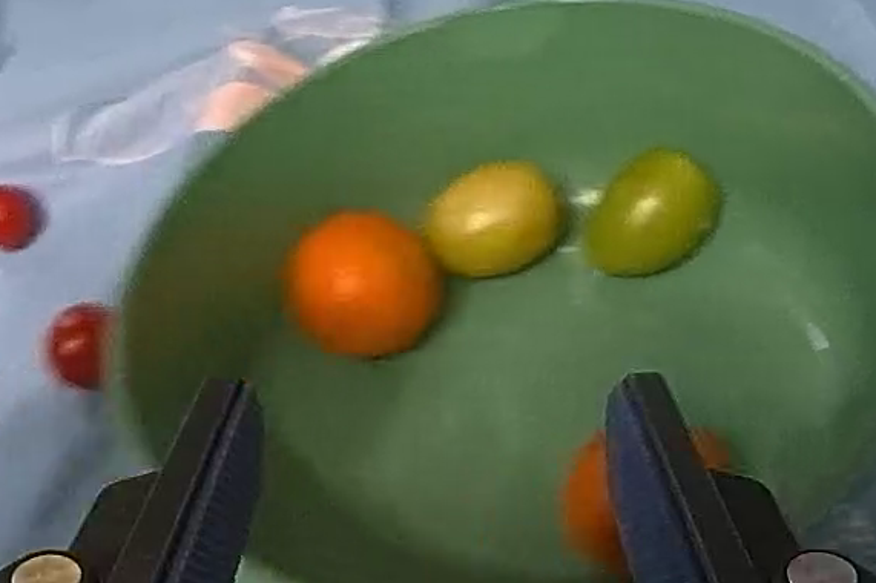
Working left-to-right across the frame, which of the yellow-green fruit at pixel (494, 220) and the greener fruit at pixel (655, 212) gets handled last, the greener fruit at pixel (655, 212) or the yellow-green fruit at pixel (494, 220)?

the greener fruit

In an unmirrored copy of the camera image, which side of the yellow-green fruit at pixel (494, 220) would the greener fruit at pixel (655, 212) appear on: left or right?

right

